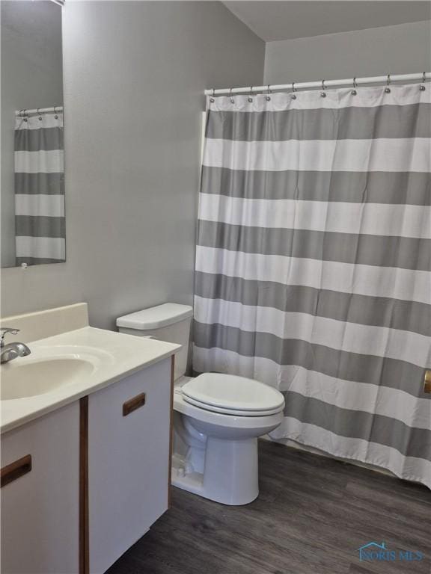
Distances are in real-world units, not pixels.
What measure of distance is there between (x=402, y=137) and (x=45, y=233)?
1683 millimetres

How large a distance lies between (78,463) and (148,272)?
1.15 m

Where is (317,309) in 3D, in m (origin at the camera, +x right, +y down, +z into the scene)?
(0.56, 0.12, 2.38)

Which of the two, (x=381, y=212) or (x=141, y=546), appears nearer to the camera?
(x=141, y=546)

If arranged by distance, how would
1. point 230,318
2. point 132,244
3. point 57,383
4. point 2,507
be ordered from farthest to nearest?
point 230,318
point 132,244
point 57,383
point 2,507

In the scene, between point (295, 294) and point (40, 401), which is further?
point (295, 294)

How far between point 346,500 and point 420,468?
1.44ft

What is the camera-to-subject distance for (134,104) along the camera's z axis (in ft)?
6.59

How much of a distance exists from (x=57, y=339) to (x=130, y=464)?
1.78 ft

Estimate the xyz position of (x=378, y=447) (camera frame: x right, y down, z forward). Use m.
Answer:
(0.87, 0.85, 2.33)

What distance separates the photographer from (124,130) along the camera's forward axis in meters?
1.96

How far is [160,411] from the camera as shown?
5.15 ft

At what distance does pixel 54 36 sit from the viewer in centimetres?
157

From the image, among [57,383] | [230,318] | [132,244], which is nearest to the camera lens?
[57,383]

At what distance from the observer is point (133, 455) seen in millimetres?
1447

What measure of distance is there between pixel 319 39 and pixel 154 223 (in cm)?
181

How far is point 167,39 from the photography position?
7.14 feet

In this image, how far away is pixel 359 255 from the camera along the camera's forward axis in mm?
2248

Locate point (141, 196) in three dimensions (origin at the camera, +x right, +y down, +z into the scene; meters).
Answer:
(-0.36, -0.44, 2.12)

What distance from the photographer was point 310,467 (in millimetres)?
2373

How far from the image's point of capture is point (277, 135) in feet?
7.80

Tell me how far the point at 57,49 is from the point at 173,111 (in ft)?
2.57

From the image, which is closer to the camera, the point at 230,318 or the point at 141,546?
the point at 141,546
